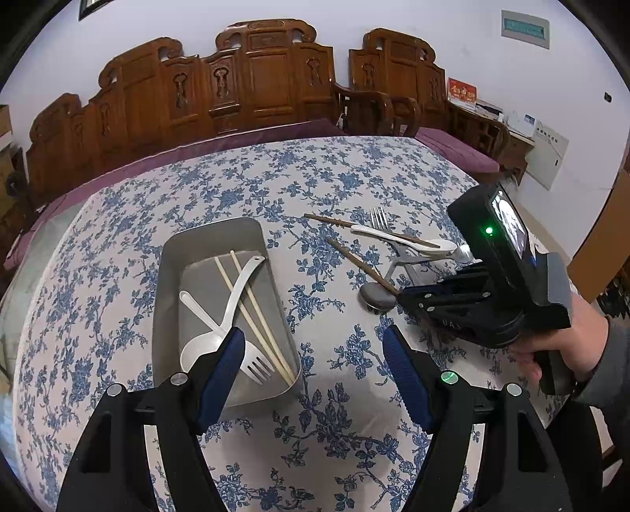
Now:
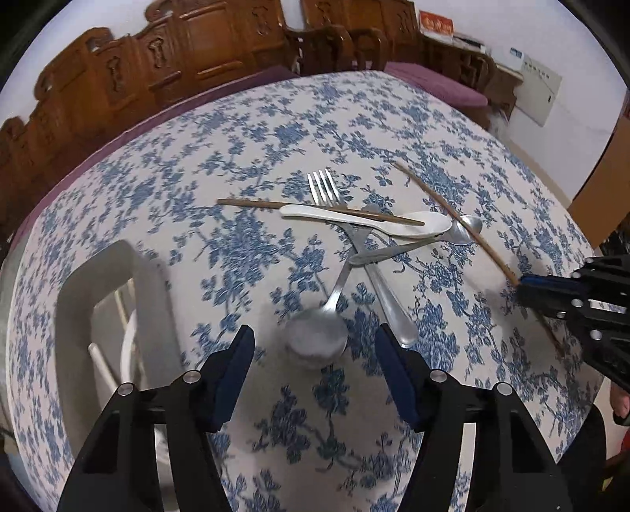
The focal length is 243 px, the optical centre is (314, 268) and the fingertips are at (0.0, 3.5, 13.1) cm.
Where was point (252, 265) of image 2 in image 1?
[333, 256]
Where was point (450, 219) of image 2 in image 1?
[456, 245]
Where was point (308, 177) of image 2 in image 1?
[367, 211]
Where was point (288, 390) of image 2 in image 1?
[358, 327]
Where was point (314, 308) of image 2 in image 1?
[375, 282]
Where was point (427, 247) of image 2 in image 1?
[441, 261]
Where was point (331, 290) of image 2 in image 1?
[384, 276]
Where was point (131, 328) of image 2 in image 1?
[246, 273]
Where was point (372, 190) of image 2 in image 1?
[407, 225]
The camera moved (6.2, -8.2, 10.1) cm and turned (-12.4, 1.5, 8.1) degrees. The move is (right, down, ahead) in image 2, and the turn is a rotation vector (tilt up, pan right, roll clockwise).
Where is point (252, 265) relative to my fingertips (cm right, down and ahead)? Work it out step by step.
Same point in image 1: (333, 256)
Lens distortion: small
Corrected for the turn = (333, 256) rotated by (12.4, -1.5, -8.1) degrees = (321, 200)
Shift in x = 321 - 252 = 69 px
Pixels from centre = 321 - 314 = 7 px
Depth = (focal length * move right - pixels from centre * move ahead) / shift = (243 * 6.2 - 7 * 10.1) / 69 = (1506.6 - 70.7) / 69 = 1435.9 / 69 = 20.8 cm
Right of the camera: about -5.5 cm
Down from the camera: about -0.2 cm
From the fingertips = (right, down, depth) - fingertips = (-5.5, -0.2, 20.8) - (0.0, 3.5, 13.1) = (-5.5, -3.7, 7.7) cm
If I closed now, would that point be between the fingertips? no
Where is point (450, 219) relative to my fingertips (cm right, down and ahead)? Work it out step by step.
Same point in image 1: (456, 245)
Lens distortion: large, but it mostly cancels out here
Corrected for the turn = (456, 245) rotated by (12.4, -1.5, -8.1) degrees = (446, 170)
Shift in y = 170 - 219 = -49 px
Pixels from centre = 170 - 268 = -98 px
Depth = (focal length * move down - pixels from centre * move ahead) / shift = (243 * (-8.2) - (-98) * 10.1) / (-49) = (-1992.6 - (-989.8)) / (-49) = -1002.8 / (-49) = 20.5 cm
Right of the camera: about 13.1 cm
Down from the camera: about -4.6 cm
From the fingertips = (right, down, depth) - fingertips = (13.1, -4.6, 20.5) - (0.0, 3.5, 13.1) = (13.1, -8.1, 7.4) cm
If I closed now, would that point be between the fingertips? no
